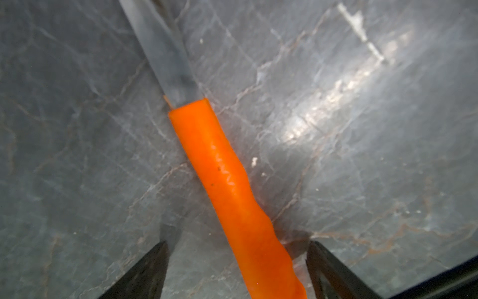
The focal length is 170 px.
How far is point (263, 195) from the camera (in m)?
0.08
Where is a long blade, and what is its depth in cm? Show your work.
Location: (151, 22)
Edge pixels: (146, 56), (180, 39)
Apparent size = √((180 - 146)² + (56 - 39)²) = 38 px
Actual size ≈ 1.3 cm
Distance = focal length · actual size / apparent size = 170 · 1.3 / 38 = 5.8 cm
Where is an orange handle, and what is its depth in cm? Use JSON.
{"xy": [263, 258], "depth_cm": 7.6}
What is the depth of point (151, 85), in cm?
6.3
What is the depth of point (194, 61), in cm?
6.0
